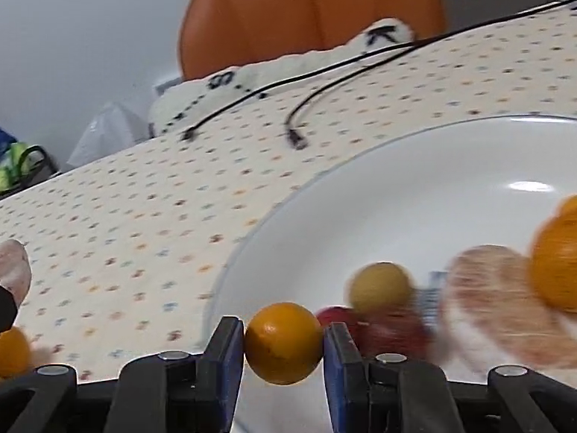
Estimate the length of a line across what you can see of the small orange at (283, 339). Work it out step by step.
Actual size: about 2.0 cm
Edge pixels: (283, 302), (283, 384)
Apparent size = 384 - 302 = 82 px
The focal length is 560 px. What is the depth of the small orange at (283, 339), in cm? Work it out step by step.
Distance = focal length * actual size / apparent size = 560 * 2.0 / 82 = 13.7 cm
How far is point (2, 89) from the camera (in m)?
1.821
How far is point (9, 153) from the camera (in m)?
1.839
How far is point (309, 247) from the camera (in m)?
0.267
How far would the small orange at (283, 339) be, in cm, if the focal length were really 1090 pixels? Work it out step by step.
Distance = focal length * actual size / apparent size = 1090 * 2.0 / 82 = 26.6 cm
